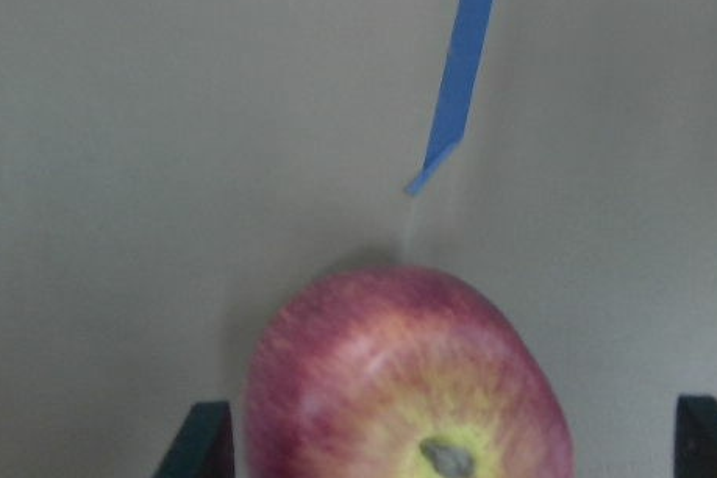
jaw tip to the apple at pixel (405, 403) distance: 2 centimetres
